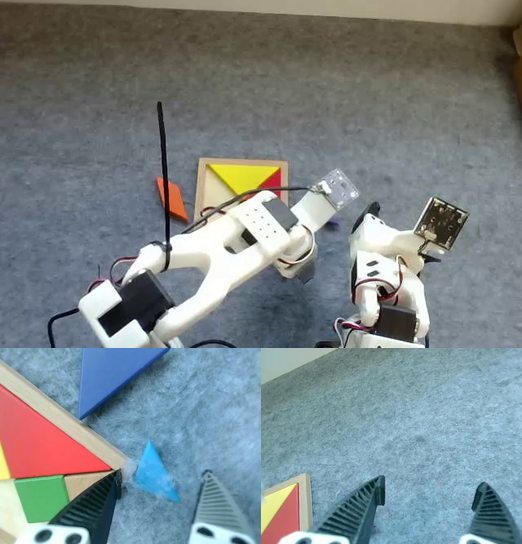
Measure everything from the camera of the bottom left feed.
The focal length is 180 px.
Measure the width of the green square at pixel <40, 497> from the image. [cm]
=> Roughly 3.5 cm
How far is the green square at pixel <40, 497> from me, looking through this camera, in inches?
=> Roughly 5.0 in
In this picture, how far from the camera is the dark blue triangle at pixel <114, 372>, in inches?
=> Roughly 4.0 in
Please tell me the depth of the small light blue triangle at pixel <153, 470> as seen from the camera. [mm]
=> Roughly 118 mm
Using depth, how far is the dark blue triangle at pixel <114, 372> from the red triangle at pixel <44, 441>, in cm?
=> Roughly 6.0 cm
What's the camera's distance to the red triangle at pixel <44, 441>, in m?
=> Roughly 0.116 m
